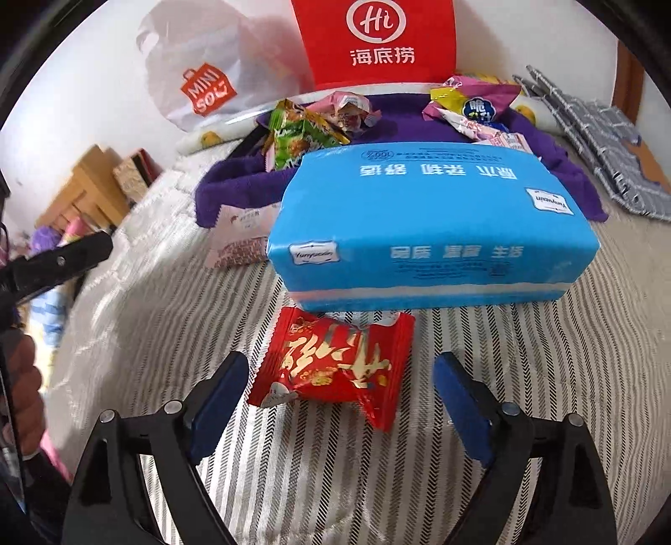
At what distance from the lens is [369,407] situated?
3.60 inches

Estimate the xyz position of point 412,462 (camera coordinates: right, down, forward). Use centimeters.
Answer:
(3.1, 7.8, 9.1)

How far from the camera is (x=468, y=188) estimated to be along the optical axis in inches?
3.77

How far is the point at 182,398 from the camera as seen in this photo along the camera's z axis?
0.12m

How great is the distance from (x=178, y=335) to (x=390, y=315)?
14.0 centimetres

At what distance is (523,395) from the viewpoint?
0.310 feet

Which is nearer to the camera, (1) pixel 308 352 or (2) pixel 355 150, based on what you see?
(1) pixel 308 352

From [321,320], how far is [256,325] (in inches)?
1.84

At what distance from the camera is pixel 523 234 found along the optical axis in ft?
0.27

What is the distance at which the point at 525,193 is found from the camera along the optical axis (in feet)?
0.30

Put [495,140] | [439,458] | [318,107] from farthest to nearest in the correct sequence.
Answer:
[318,107]
[495,140]
[439,458]

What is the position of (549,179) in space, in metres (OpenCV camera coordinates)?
(0.113, -0.057, 0.097)

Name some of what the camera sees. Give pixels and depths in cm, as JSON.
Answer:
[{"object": "blue tissue pack", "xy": [424, 222], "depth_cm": 9.1}, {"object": "red snack packet", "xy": [336, 365], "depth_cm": 9.6}]

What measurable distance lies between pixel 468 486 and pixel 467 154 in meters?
0.16

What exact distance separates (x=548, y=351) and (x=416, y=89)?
33.8 centimetres

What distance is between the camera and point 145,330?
15.8cm

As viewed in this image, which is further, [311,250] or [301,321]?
[301,321]

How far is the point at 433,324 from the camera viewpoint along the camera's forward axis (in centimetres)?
12.7
